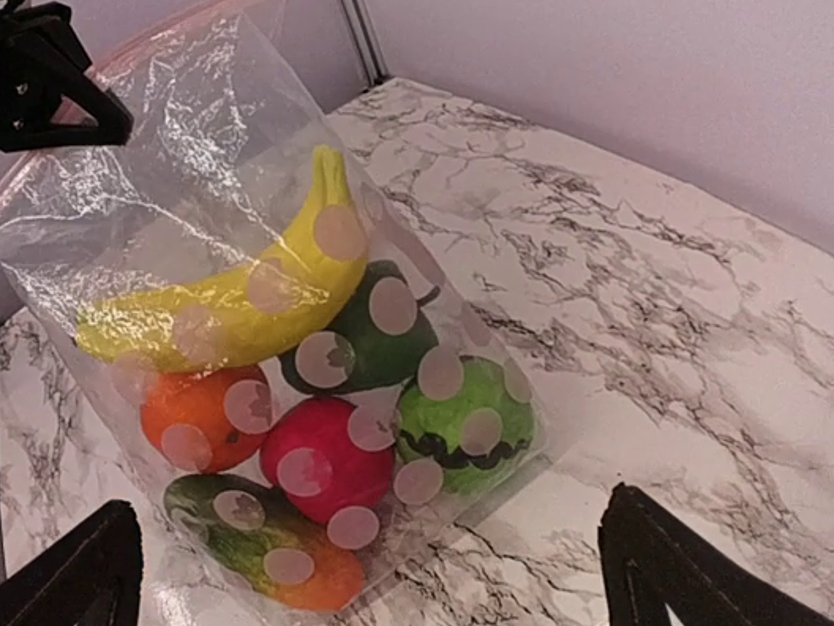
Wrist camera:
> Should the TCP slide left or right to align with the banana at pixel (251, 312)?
Left, no doubt.
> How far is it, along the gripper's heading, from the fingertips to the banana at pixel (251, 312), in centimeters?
About 14.7 centimeters.
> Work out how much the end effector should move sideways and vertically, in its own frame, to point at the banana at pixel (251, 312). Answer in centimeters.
The gripper should go 5.1 centimeters to the left and 4.0 centimeters down.
